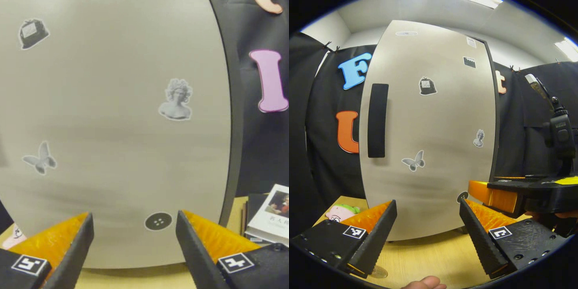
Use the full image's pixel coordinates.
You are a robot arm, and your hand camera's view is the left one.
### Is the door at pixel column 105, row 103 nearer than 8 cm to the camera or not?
no

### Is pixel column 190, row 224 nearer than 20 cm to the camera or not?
yes

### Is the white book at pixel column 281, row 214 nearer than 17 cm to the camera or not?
no

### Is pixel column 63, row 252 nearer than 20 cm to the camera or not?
yes

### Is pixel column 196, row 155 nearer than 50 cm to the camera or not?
yes

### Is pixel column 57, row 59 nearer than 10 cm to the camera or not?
no

